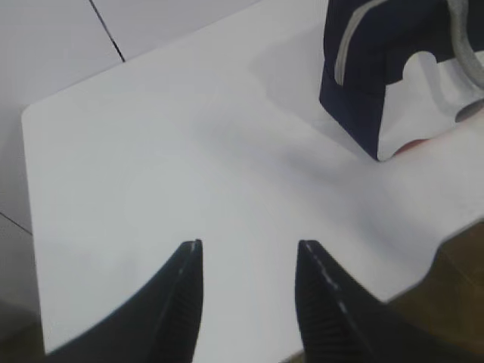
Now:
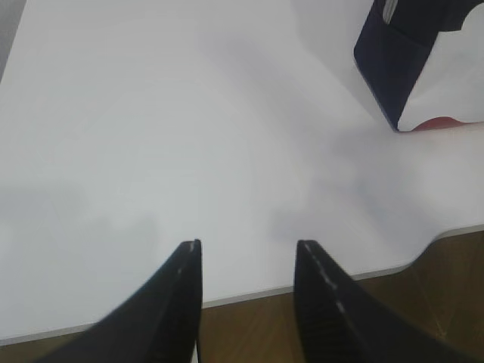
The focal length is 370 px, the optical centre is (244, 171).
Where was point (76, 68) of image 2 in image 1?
[90, 233]
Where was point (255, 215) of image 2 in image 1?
[281, 326]
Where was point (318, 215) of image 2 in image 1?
hidden
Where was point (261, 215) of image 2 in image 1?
[286, 324]
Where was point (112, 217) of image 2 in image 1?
out of view
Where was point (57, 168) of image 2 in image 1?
hidden
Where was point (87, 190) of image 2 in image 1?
hidden
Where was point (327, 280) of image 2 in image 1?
on the gripper
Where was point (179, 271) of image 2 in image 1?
on the gripper
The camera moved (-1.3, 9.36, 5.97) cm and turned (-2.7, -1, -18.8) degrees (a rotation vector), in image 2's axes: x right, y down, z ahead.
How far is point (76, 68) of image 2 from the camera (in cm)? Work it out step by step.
Same point in image 1: (90, 233)
Lens distortion: small
Corrected for the turn = (90, 233) rotated by (2.7, 1, 18.8) degrees = (89, 164)
Disparity in y = 164 - 68 = 96 px
Pixels from centre = 164 - 171 = -7 px
Depth = (focal length * move down - pixels from centre * move ahead) / disparity = (370 * 9.36 - (-7) * 5.97) / 96 = (3463.2 - (-41.79)) / 96 = 3504.99 / 96 = 36.5 cm
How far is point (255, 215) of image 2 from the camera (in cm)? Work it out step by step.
Same point in image 1: (281, 326)
Lens distortion: small
Corrected for the turn = (281, 326) rotated by (2.7, 1, 18.8) degrees = (238, 311)
Disparity in y = 311 - 215 = 96 px
Pixels from centre = 311 - 171 = 140 px
Depth = (focal length * move down - pixels from centre * move ahead) / disparity = (370 * 9.36 - 140 * 5.97) / 96 = (3463.2 - 835.8) / 96 = 2627.4 / 96 = 27.4 cm
